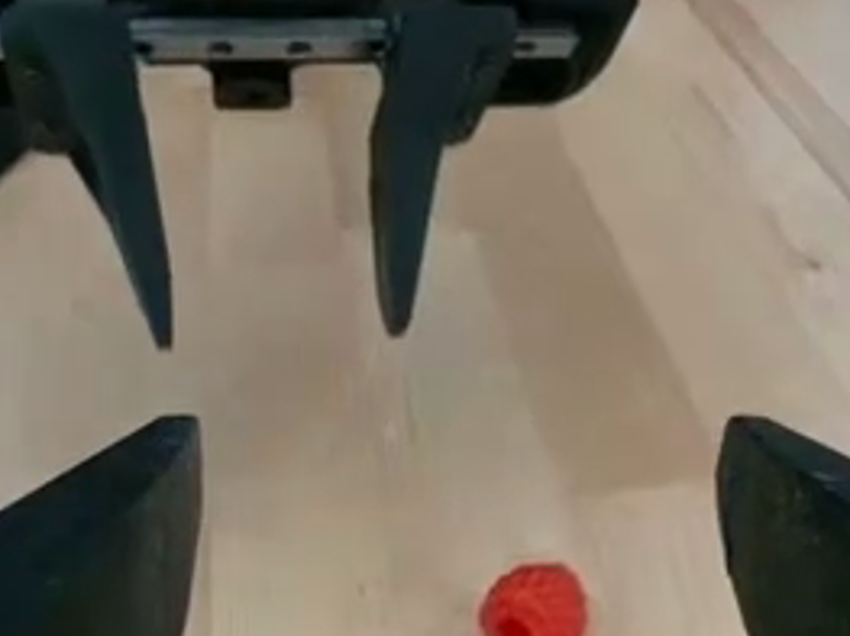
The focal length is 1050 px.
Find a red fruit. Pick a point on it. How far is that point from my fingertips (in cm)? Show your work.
Where the fingertips would meet: pixel (462, 471), depth: about 11.0 cm
Red fruit: pixel (531, 615), depth: about 23.4 cm
Forward = object depth - fingertip depth = 23.4 - 11.0 = 12.4 cm
Right of the fingertips: about 2.7 cm
Down from the fingertips: about 5.4 cm
Straight-line distance = sqrt(forward^2 + right^2 + down^2) = sqrt(12.4^2 + 2.7^2 + 5.4^2) = 13.8 cm
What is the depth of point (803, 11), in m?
0.513
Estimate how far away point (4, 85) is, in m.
0.270
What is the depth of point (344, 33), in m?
0.266
